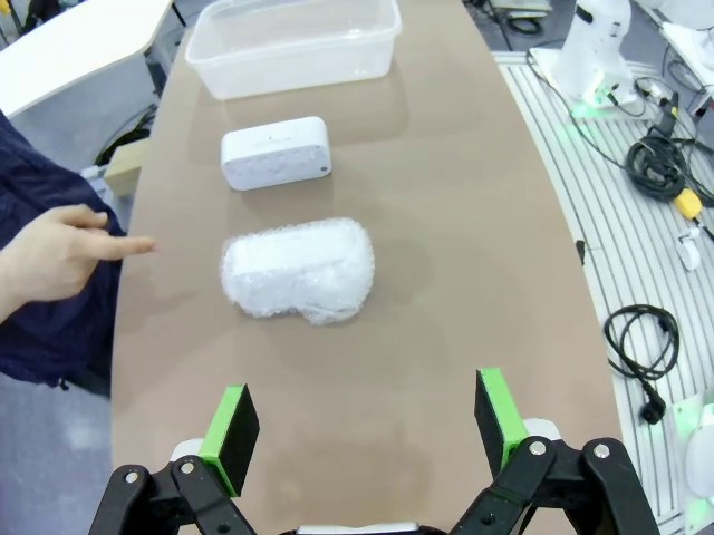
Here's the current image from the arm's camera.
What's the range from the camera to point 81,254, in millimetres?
about 297 mm
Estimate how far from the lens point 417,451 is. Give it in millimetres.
about 386 mm
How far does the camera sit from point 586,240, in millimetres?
about 617 mm
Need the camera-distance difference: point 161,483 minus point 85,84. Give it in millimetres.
about -2045 mm
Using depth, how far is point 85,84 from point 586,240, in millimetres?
about 3036 mm
